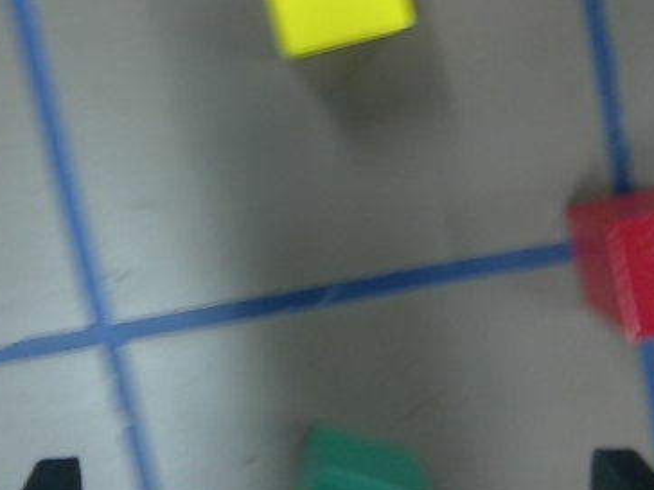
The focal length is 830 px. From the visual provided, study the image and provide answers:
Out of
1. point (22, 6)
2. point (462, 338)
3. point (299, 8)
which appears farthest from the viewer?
point (462, 338)

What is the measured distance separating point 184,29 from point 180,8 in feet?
0.034

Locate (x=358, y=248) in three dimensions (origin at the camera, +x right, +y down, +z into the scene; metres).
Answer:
(0.015, 0.002, 0.411)

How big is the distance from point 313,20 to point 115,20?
10.7cm

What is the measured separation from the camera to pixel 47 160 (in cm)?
39.9

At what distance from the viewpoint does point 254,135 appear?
0.398 m

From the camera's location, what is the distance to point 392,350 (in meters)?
0.421

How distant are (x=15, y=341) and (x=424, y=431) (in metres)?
0.211

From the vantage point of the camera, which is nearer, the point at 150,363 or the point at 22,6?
the point at 22,6

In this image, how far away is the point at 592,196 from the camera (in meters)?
0.408

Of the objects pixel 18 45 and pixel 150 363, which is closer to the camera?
pixel 18 45

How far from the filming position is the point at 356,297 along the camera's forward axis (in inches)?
16.35

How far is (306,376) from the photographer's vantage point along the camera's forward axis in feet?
1.391

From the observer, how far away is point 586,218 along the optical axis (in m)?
0.382

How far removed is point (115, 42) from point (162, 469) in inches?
8.60

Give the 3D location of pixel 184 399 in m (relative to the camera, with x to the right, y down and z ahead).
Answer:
(-0.073, 0.078, 0.427)

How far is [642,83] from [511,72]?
0.202 feet

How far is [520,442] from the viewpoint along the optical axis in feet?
1.413

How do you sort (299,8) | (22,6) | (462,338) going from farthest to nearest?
(462,338) → (22,6) → (299,8)

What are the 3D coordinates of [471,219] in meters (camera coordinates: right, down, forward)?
(0.070, -0.013, 0.409)

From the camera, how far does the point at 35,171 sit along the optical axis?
400mm

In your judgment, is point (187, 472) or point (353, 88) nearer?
point (353, 88)

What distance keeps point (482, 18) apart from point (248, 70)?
0.112m
